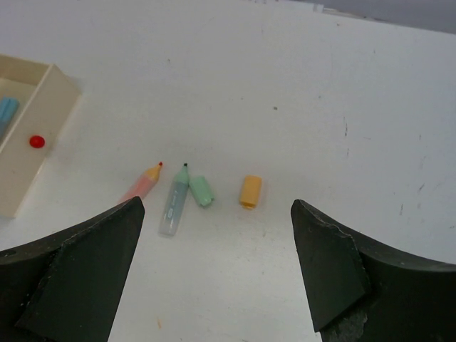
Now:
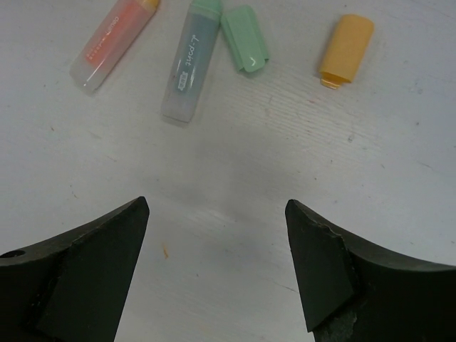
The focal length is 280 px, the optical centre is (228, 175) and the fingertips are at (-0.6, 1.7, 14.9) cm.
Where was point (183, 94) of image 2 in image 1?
[170, 219]
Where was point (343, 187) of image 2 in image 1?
[265, 263]
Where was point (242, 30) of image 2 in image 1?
[199, 187]
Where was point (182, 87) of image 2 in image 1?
[170, 216]
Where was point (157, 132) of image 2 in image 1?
[156, 243]
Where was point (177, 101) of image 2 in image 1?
[167, 224]
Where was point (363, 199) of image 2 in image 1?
[278, 270]
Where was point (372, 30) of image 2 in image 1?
[262, 181]
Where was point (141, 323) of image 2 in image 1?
out of view
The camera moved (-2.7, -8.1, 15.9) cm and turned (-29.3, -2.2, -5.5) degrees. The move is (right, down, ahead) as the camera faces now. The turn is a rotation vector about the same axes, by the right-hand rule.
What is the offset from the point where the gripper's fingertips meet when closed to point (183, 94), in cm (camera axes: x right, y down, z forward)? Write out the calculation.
Match in image 1: (170, 219)
Lens distortion: small
Corrected for the turn = (170, 219) rotated by (29.3, 2.2, 5.5) degrees = (181, 66)
Disparity in y = 66 - 94 = -28 px
Pixels from centre = 66 - 175 = -109 px
Depth = (focal length * move down - pixels from centre * move ahead) / disparity = (280 * (-8.1) - (-109) * 15.9) / (-28) = (-2268 - (-1733.1)) / (-28) = -534.9 / (-28) = 19.1 cm
Right of the camera = (x - centre x) * depth / focal length = (183 - 228) * 19.1 / 280 = -3.1 cm
Down from the camera = (y - centre y) * depth / focal length = (94 - 175) * 19.1 / 280 = -5.5 cm
Offset = (right, down, depth) - fingertips = (-3.1, -5.5, 19.1) - (-0.6, 1.7, 14.9) = (-2.5, -7.2, 4.2) cm
Between the fingers? no
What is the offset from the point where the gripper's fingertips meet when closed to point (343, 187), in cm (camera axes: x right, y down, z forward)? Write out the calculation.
Match in image 1: (265, 263)
Lens distortion: small
Corrected for the turn = (265, 263) rotated by (29.3, 2.2, 5.5) degrees = (273, 120)
Disparity in x = 273 - 343 = -70 px
Pixels from centre = 273 - 228 = 45 px
Depth = (focal length * move right - pixels from centre * move ahead) / disparity = (280 * (-2.7) - 45 * 15.9) / (-70) = (-756 - 715.5) / (-70) = -1471.5 / (-70) = 21.0 cm
Right of the camera = (x - centre x) * depth / focal length = (343 - 228) * 21.0 / 280 = 8.6 cm
Down from the camera = (y - centre y) * depth / focal length = (187 - 175) * 21.0 / 280 = 0.9 cm
Offset = (right, down, depth) - fingertips = (8.6, 0.9, 21.0) - (-0.6, 1.7, 14.9) = (9.2, -0.8, 6.1) cm
Between the fingers? no
